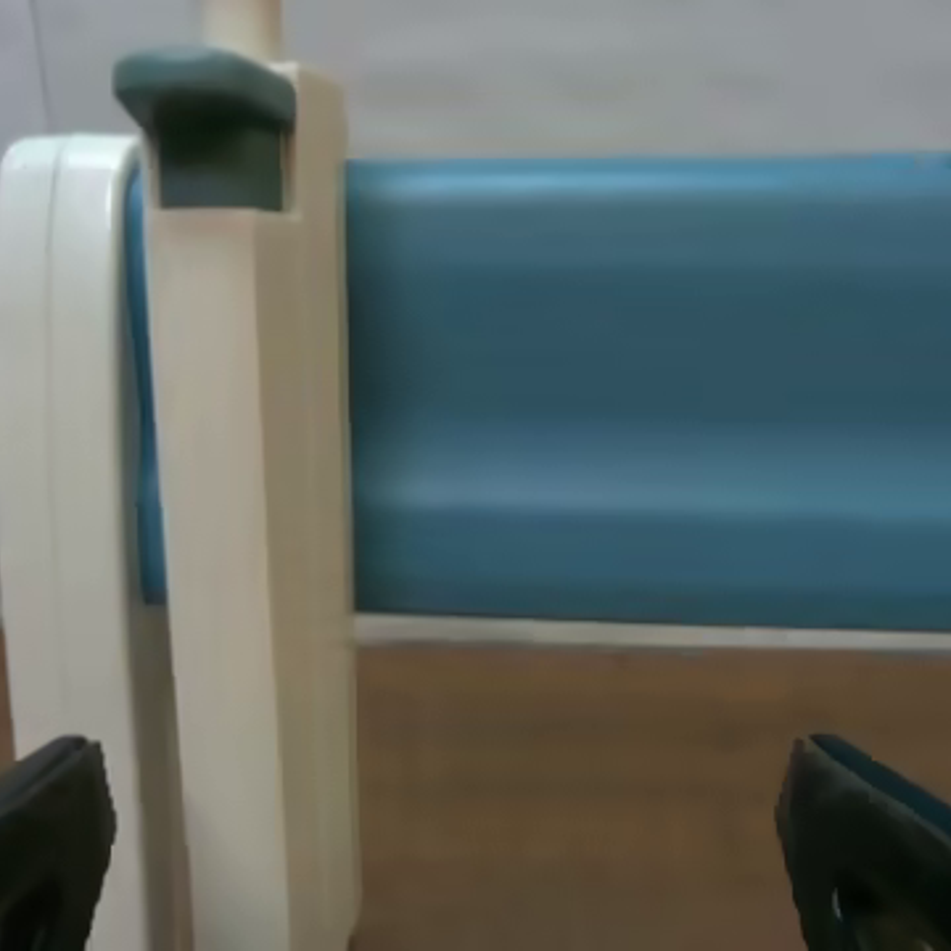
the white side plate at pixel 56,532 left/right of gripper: Left.
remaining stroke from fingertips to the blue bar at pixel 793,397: 4.9 cm.
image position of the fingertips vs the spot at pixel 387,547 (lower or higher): Lower.
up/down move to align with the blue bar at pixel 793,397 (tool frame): 2.3 cm up.
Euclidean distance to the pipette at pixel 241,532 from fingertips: 4.4 cm.
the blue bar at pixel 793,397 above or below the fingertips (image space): Above.
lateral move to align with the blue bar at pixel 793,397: 5.2 cm to the right.
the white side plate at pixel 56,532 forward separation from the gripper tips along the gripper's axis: 4.6 cm.
